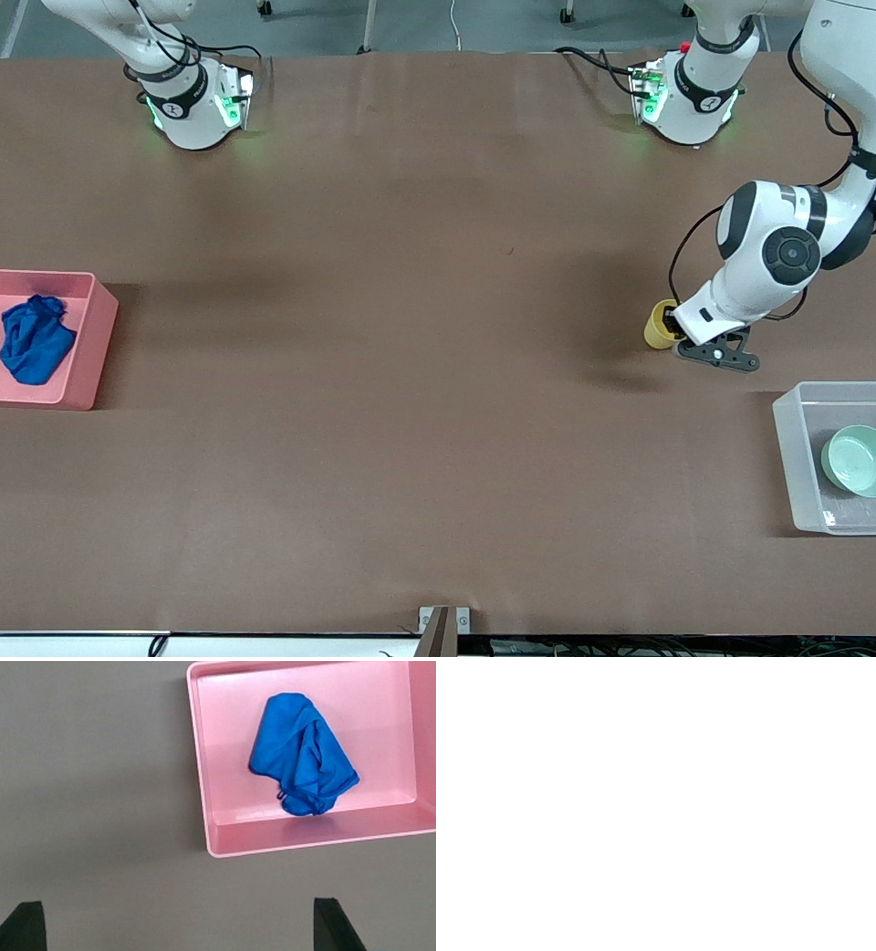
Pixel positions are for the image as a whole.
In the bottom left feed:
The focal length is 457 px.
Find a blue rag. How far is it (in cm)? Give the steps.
Location: (301, 754)
Opposite edges: (263, 715), (335, 799)
Size in the image = sqrt((335 - 263)**2 + (799 - 715)**2) = 111 px
Actual size ~ 15.1 cm
Depth = focal length * actual size / size in the image = 457 * 15.1 / 111 = 62.2 cm
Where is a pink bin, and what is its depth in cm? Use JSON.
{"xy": [324, 837], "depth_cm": 57.8}
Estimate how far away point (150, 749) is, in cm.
64.4
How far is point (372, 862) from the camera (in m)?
0.668
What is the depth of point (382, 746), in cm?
64.7
